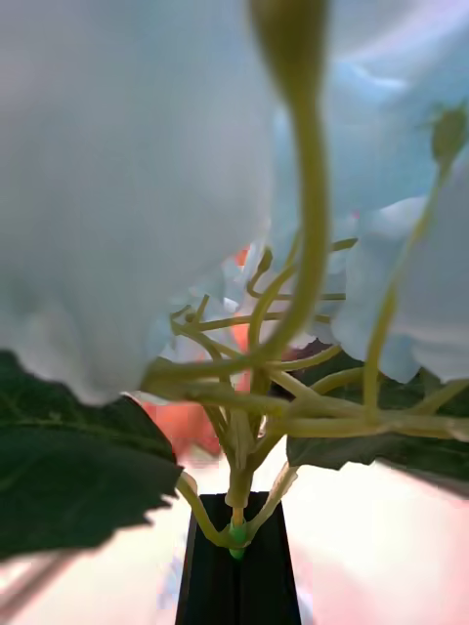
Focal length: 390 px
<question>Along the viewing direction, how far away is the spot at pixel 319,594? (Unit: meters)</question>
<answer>0.391 meters</answer>
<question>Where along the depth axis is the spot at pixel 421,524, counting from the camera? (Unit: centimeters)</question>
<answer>39.9 centimeters</answer>
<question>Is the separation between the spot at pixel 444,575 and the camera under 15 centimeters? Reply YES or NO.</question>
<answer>NO</answer>
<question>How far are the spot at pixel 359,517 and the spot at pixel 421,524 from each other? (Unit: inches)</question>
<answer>2.6 inches</answer>
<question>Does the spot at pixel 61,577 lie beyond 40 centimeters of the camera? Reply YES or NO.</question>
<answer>YES</answer>
